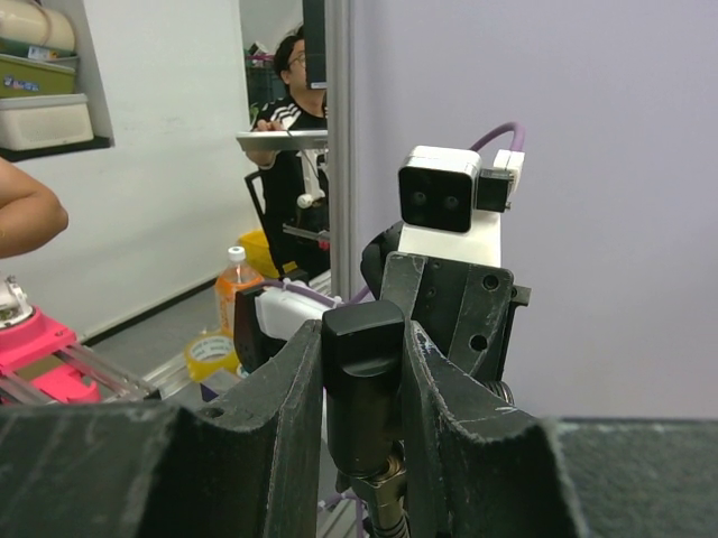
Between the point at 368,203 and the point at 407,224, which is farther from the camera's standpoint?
the point at 368,203

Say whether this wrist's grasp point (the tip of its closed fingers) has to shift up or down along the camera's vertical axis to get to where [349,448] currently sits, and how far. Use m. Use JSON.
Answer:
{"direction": "down", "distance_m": 0.039}

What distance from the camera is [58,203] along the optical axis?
92.6 cm

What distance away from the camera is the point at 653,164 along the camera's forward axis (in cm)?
49.1

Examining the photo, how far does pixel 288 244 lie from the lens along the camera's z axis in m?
1.810

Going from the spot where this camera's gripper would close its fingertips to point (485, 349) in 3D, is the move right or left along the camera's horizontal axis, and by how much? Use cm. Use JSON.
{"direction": "right", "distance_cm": 5.7}

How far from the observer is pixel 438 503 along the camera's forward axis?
0.066 m

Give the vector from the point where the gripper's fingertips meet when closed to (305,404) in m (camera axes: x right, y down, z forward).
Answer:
(-0.011, 0.007, -0.063)

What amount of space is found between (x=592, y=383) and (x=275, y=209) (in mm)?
1374

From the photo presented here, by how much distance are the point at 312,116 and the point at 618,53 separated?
1.319 metres

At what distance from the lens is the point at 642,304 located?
551 mm

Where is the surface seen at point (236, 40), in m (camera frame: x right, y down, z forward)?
(-0.777, -1.388, 2.580)

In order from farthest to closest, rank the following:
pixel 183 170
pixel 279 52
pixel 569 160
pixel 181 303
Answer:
1. pixel 181 303
2. pixel 183 170
3. pixel 279 52
4. pixel 569 160

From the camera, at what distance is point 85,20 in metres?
1.914

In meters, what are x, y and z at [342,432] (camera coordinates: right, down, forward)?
(-0.008, 0.050, 0.140)

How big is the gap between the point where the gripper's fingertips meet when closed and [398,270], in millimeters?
90

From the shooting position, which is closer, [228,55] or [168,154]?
[168,154]

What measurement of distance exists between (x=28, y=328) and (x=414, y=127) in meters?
0.776

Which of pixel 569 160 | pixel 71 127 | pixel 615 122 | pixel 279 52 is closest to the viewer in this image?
pixel 615 122

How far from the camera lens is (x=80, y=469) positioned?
0.031m

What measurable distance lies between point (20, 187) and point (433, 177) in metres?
0.948

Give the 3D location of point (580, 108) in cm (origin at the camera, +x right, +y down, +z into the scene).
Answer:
(24.7, -19.5, 50.8)

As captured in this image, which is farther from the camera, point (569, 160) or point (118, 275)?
point (118, 275)

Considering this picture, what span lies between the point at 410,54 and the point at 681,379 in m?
0.552

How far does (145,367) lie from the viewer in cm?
210.7

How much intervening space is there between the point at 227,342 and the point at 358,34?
57.3cm

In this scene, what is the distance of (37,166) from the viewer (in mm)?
1891
